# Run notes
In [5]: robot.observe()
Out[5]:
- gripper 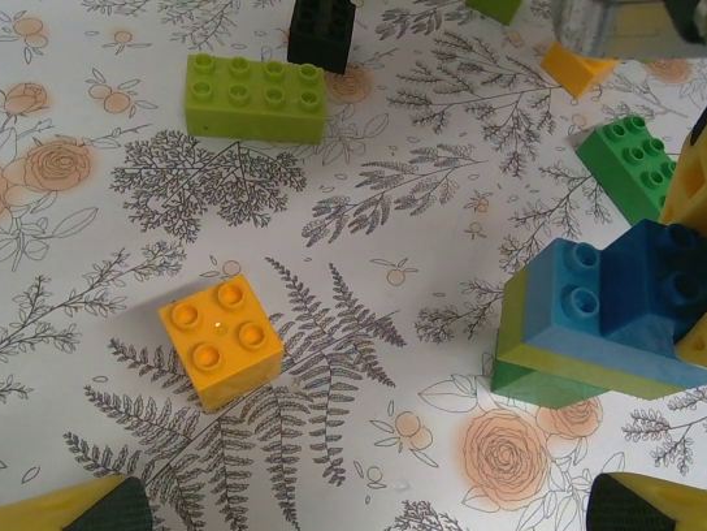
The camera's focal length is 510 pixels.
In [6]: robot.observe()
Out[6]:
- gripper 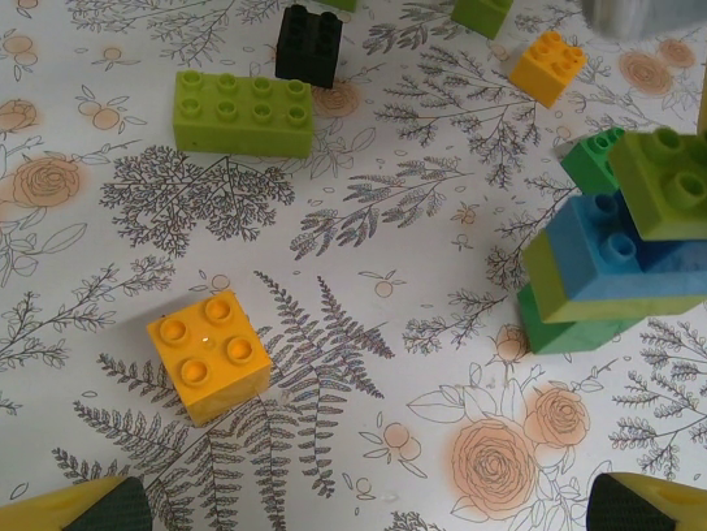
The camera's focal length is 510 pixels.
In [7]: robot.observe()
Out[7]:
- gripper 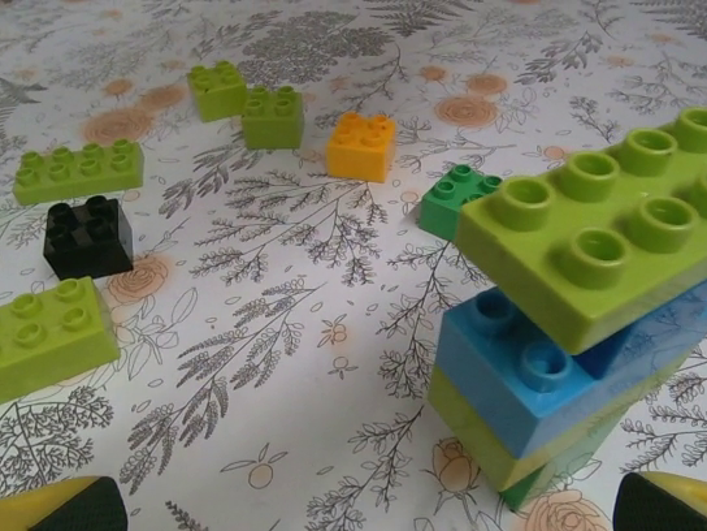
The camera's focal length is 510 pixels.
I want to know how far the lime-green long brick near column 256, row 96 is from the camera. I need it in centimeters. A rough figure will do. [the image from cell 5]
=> 23
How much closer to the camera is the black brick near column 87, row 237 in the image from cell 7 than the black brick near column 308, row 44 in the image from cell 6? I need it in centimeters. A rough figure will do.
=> 4
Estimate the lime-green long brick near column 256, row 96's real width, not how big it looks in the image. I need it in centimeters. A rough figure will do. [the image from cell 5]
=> 4
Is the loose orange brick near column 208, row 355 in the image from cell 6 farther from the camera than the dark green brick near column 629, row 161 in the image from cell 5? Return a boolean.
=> False
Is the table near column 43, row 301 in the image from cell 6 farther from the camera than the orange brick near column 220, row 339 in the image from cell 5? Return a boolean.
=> True
